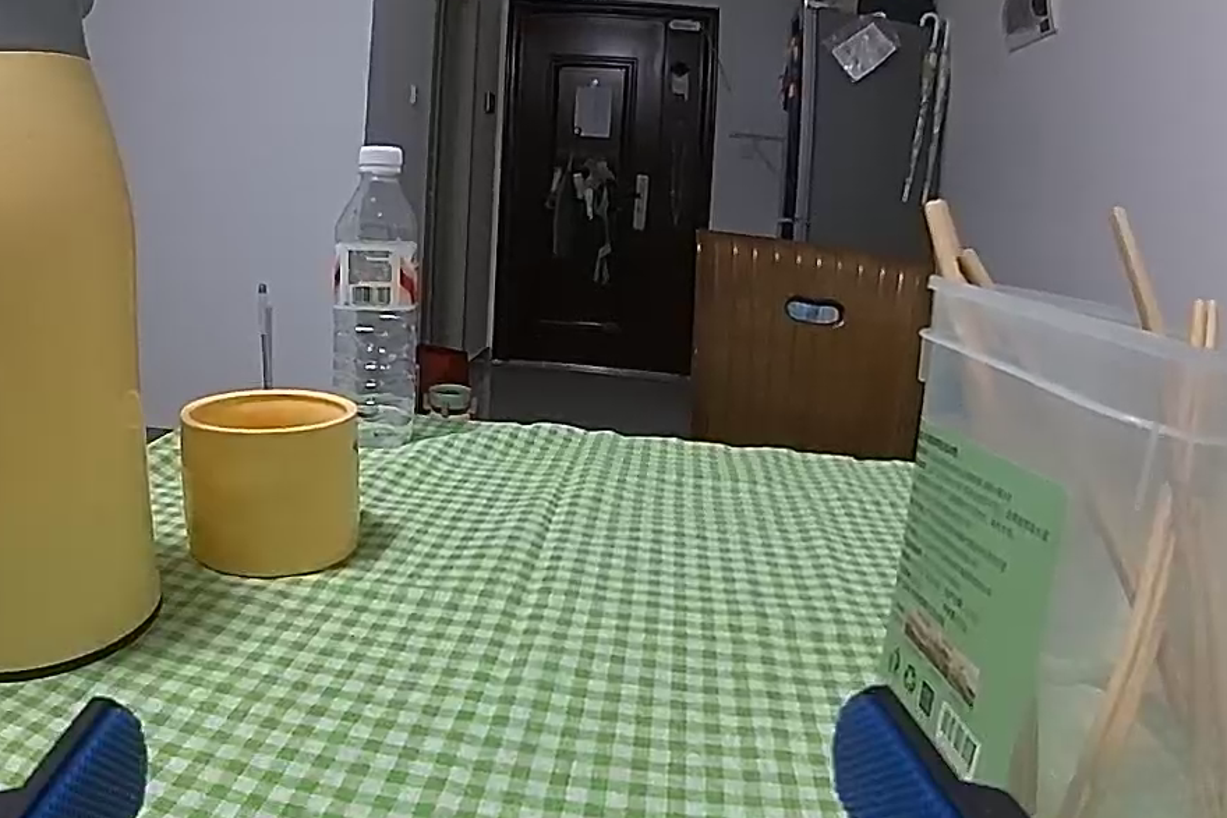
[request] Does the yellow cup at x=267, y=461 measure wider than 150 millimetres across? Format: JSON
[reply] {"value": false}
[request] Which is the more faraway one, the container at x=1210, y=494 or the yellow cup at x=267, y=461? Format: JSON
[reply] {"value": "yellow cup"}
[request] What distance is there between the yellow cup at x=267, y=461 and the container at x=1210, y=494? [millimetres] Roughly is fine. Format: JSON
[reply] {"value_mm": 380}
